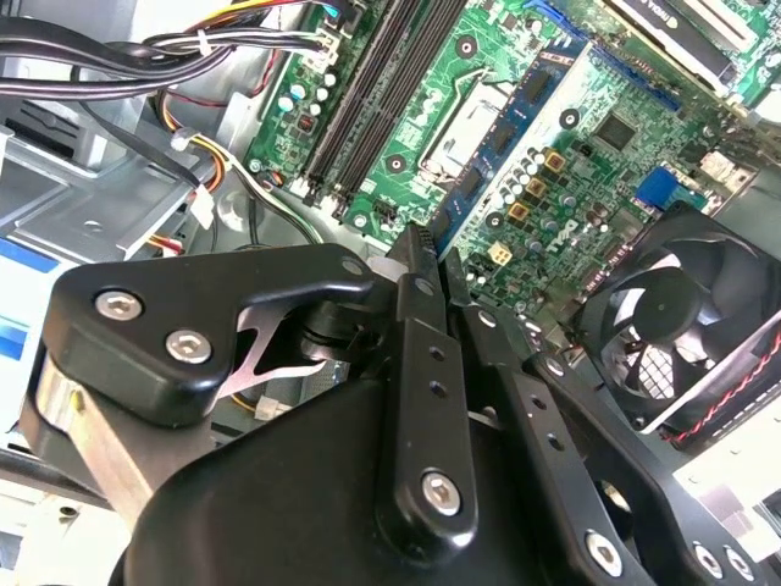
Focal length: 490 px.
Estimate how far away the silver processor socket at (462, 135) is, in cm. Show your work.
True size ≈ 6.0 cm
Edges: (437, 173), (498, 83)
Size in pixels = sqrt((498 - 437)^2 + (173 - 83)^2) = 109 px
Distance from the camera = focal length * true size / size in pixels = 490 * 6.0 / 109 = 27.0 cm
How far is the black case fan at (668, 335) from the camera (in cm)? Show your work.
True size ≈ 9.3 cm
Edges: (615, 398), (747, 243)
Size in pixels = sqrt((747 - 615)^2 + (398 - 243)^2) = 204 px
Distance from the camera = focal length * true size / size in pixels = 490 * 9.3 / 204 = 22.3 cm
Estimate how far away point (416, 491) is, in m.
0.064
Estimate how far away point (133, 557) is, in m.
0.052
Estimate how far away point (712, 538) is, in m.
0.085
